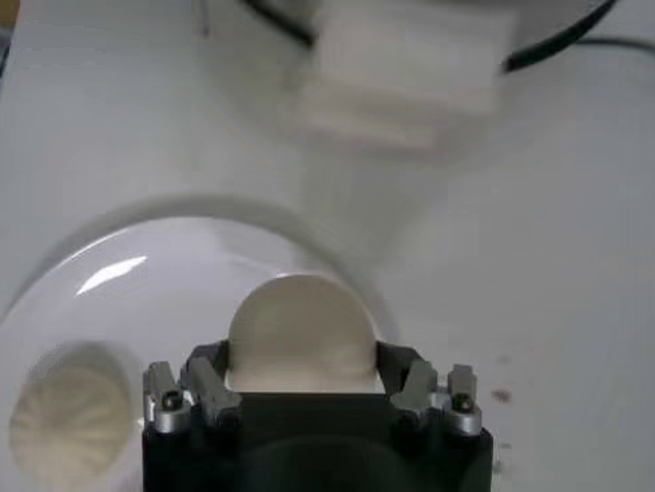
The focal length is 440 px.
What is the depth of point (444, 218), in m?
0.38
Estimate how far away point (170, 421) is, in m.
0.14
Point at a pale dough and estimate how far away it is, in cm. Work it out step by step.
Location: (70, 423)
Edge pixels: (22, 395), (115, 457)
Apparent size = sqrt((115 - 22)^2 + (457 - 395)^2) = 112 px
Physical size: about 7.6 cm
Distance from the camera = focal length * physical size / apparent size = 440 * 7.6 / 112 = 29.9 cm
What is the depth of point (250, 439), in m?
0.14
